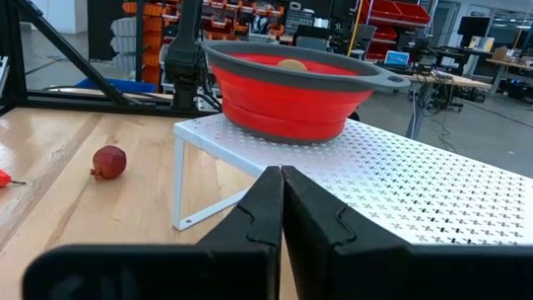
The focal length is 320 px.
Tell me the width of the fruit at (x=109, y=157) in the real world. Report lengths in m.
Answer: 0.044 m
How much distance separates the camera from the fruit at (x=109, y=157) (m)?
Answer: 0.460 m
